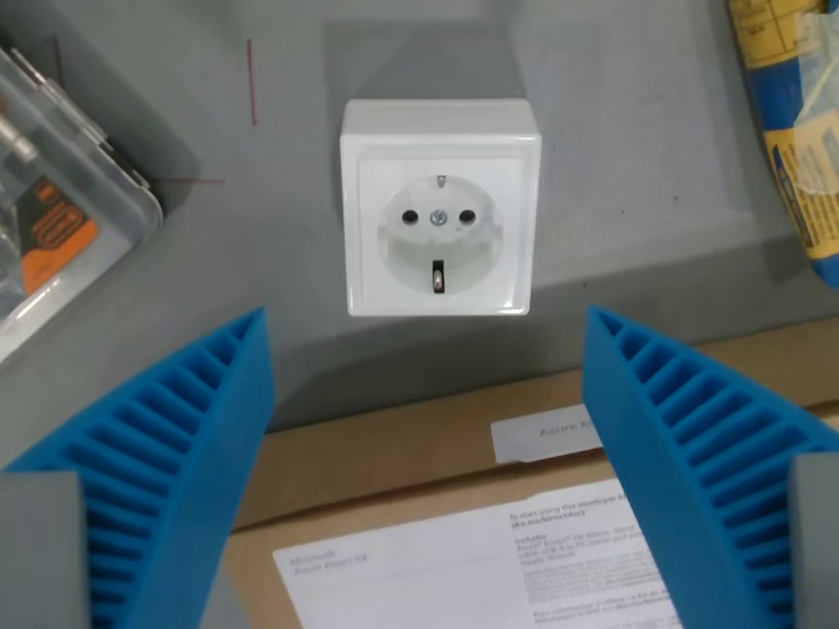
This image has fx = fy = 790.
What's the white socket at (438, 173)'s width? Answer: 2.3 inches
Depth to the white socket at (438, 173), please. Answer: 9.5 inches
